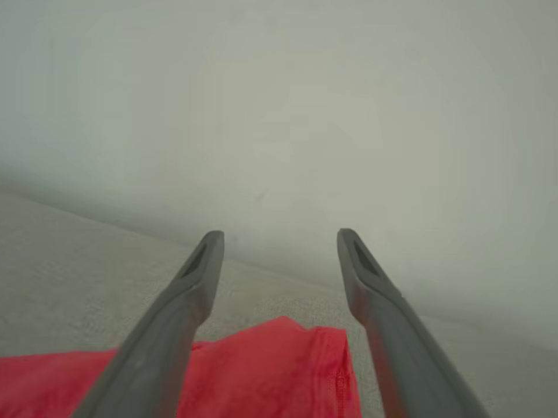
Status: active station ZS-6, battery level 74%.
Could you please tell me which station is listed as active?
ZS-6

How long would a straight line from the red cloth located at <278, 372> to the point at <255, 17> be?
approximately 30.1 centimeters

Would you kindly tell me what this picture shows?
Two dark gripper fingers reach over a crumpled red cloth on a grey surface, with a plain pale wall behind.

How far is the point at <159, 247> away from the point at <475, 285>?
approximately 39.4 centimeters

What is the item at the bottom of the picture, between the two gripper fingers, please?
A red cloth

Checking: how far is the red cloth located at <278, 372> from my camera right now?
approximately 19.1 centimeters

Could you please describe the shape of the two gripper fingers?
Long and narrow with rounded tips

